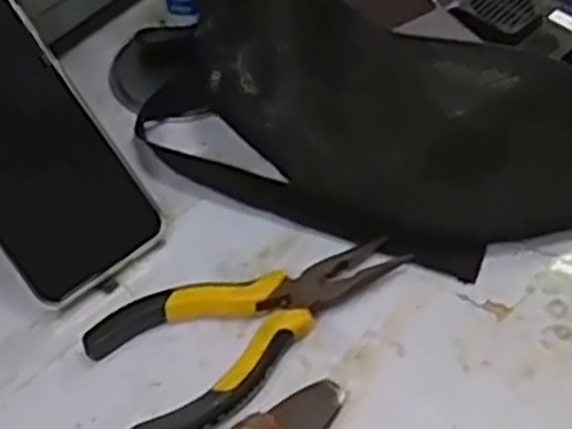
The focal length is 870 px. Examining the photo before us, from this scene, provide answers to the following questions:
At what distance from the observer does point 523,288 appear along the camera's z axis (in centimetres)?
43.9

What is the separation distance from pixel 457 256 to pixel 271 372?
11.5 centimetres

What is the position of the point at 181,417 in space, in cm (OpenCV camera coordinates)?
(-4.4, 8.8, 38.3)

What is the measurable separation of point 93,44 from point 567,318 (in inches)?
13.00

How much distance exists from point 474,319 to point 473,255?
36 millimetres

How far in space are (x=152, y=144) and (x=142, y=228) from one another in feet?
0.22

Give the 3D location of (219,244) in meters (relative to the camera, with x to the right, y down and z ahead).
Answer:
(-0.034, 0.016, 0.455)

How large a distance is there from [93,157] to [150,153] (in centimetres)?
4.9

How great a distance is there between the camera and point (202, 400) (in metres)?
0.39

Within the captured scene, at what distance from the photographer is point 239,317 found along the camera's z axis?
42.4 centimetres

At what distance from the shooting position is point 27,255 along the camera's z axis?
42.4 centimetres

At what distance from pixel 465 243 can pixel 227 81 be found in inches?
6.00

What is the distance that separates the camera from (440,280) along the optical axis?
0.44 m

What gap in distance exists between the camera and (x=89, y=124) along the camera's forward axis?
1.473ft

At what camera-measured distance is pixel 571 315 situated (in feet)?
1.42

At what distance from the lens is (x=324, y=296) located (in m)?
0.43

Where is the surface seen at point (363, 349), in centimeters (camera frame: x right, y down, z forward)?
(3.8, 6.5, 41.9)

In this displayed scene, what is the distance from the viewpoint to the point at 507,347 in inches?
16.43
